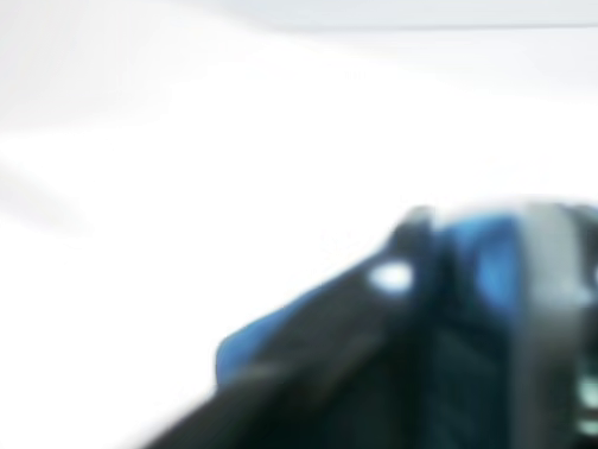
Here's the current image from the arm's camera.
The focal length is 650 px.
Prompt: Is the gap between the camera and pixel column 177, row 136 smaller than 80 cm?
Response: Yes

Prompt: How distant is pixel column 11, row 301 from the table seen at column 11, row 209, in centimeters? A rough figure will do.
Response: 6 cm

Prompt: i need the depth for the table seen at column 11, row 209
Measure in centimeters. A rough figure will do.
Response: 42 cm

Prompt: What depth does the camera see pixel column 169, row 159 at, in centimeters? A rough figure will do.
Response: 42 cm

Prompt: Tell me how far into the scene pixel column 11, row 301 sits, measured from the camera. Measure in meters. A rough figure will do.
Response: 0.39 m

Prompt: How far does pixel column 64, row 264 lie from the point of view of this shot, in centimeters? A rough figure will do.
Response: 40 cm

